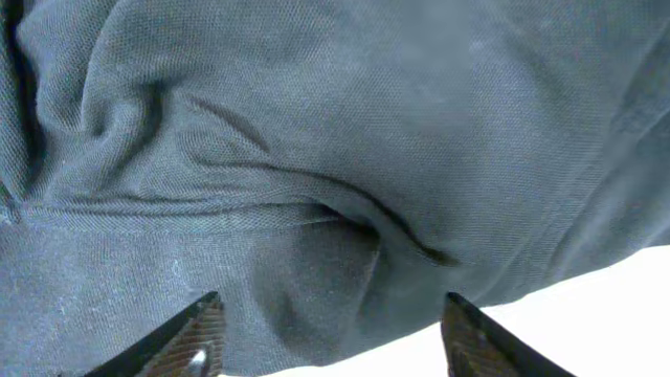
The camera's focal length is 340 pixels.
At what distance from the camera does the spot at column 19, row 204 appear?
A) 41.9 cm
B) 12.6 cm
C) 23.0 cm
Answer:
B)
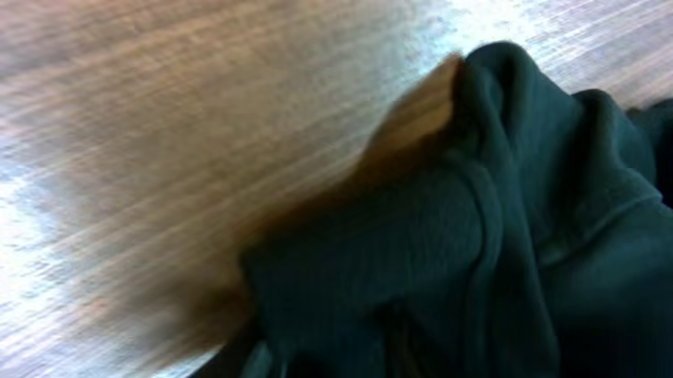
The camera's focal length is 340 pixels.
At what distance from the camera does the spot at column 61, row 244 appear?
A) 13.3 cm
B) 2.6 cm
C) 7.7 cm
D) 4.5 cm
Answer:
C)
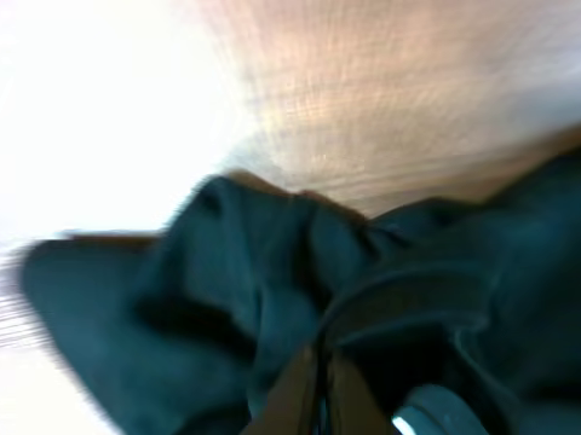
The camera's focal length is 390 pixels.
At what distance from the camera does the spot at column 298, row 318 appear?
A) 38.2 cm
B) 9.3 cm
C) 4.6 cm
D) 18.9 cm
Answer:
D)
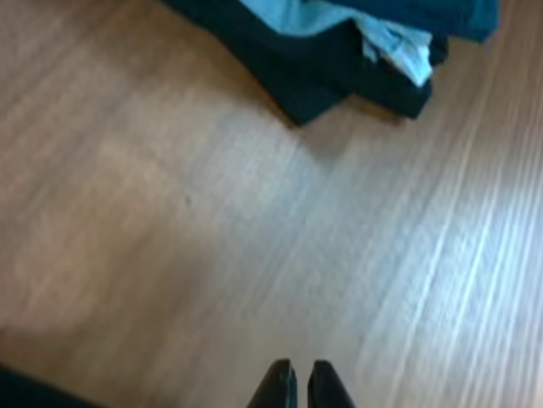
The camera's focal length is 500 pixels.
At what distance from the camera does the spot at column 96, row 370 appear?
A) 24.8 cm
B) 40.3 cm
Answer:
A)
